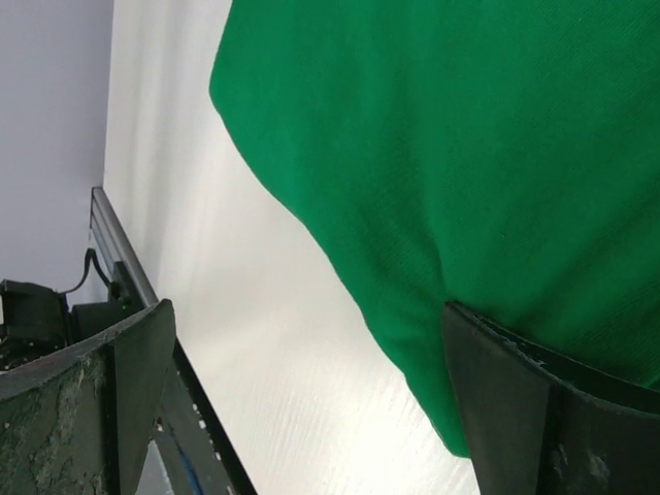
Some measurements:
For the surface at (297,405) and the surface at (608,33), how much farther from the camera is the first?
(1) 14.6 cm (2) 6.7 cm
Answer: (1) 14.6 cm
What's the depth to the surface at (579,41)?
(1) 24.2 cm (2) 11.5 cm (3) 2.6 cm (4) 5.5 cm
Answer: (2) 11.5 cm
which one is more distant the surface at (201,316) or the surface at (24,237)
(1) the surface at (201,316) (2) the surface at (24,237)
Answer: (2) the surface at (24,237)
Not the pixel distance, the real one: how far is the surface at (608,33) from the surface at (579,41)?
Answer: 0.7 cm
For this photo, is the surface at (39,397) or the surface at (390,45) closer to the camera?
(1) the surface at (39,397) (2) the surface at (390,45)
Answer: (1) the surface at (39,397)
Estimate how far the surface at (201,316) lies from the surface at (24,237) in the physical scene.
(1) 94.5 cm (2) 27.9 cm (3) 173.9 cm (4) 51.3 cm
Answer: (4) 51.3 cm
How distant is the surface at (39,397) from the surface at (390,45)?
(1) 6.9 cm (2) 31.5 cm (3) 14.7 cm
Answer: (3) 14.7 cm
